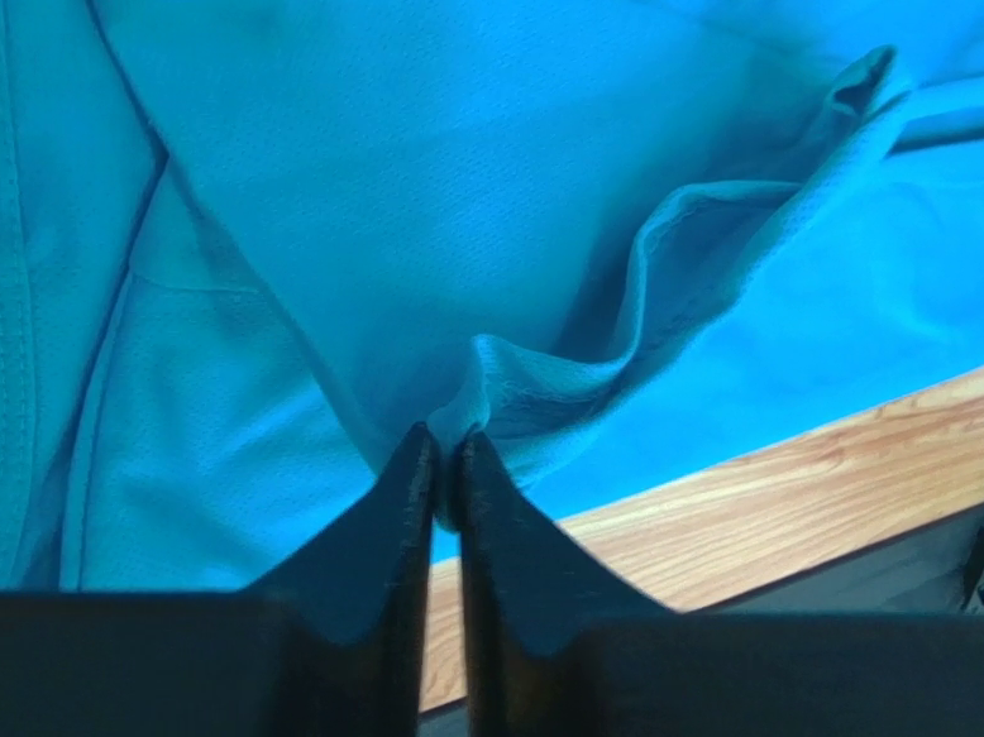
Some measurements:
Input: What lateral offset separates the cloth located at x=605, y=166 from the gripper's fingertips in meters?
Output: 0.040 to the right
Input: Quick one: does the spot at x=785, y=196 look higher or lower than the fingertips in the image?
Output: higher
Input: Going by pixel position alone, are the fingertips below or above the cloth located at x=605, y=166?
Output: below
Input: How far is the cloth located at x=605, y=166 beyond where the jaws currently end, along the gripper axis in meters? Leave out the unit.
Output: 0.087
